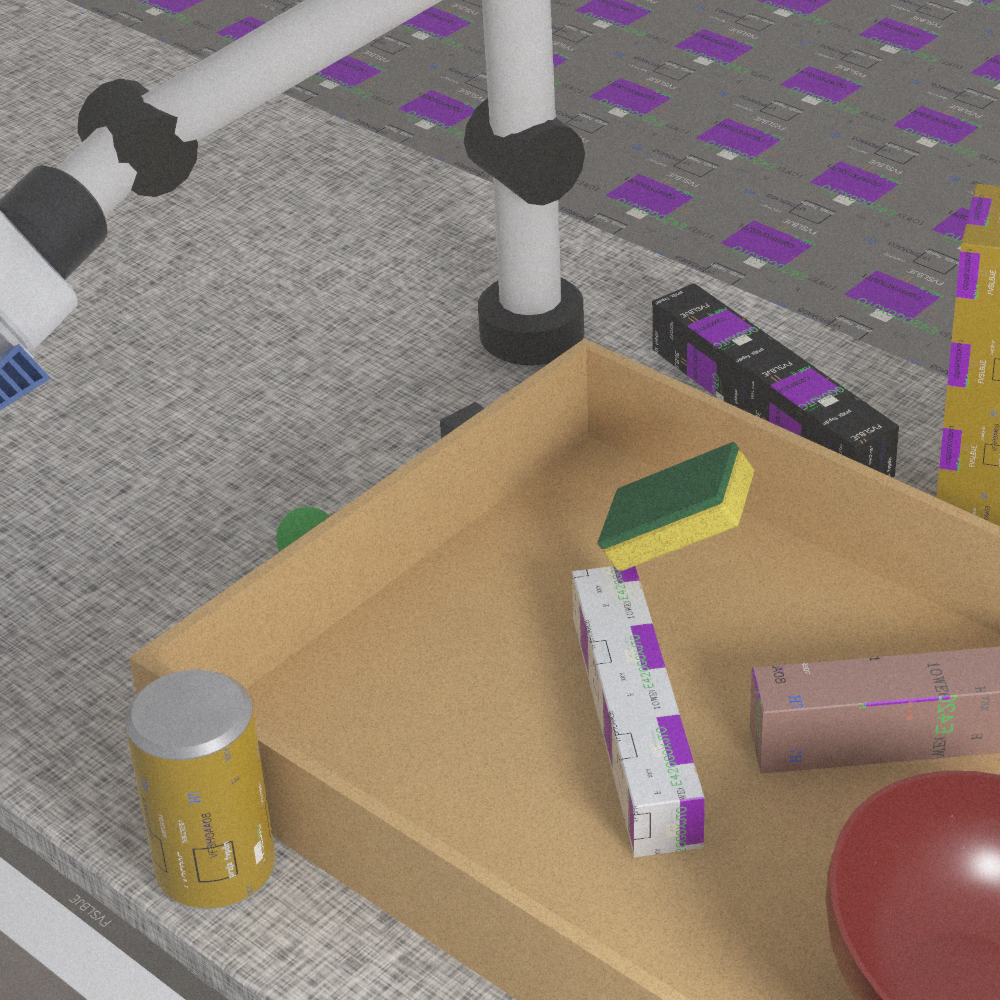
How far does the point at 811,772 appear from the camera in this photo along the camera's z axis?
1.284m

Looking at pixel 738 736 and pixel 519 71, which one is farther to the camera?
pixel 519 71

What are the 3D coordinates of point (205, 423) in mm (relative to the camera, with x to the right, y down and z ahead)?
(-204, -53, 1576)

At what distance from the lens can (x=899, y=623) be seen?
137.8 centimetres

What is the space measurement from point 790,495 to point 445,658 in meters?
0.245

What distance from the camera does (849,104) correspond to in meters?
3.396

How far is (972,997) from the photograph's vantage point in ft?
3.699

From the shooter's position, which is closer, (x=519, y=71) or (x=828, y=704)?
(x=828, y=704)

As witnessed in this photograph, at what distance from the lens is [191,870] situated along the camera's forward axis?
120.4 centimetres

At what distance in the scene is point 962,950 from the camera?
1.149m

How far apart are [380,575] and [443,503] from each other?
0.063 m

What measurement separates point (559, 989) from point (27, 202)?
0.610m

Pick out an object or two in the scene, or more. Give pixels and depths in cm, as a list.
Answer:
- sponge (676, 507): 133.1 cm

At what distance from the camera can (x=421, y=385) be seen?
1600 mm

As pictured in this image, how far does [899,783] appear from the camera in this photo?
1.142 meters

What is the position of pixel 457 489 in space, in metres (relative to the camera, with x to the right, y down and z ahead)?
(-0.027, -0.007, 1.446)

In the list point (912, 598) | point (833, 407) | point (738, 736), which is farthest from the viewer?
point (833, 407)

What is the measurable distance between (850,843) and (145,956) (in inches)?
46.73
